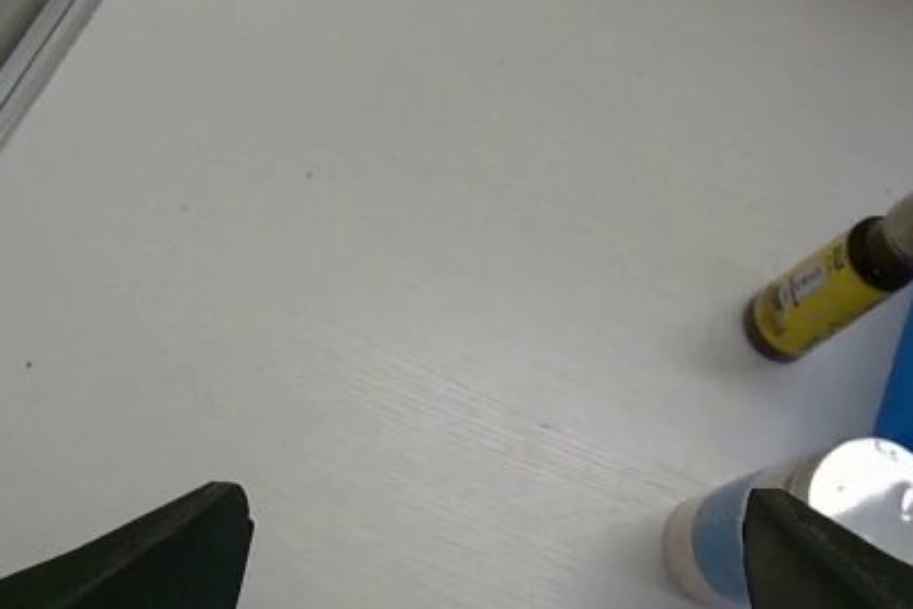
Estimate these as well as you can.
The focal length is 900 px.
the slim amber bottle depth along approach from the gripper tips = 22.8 cm
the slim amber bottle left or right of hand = right
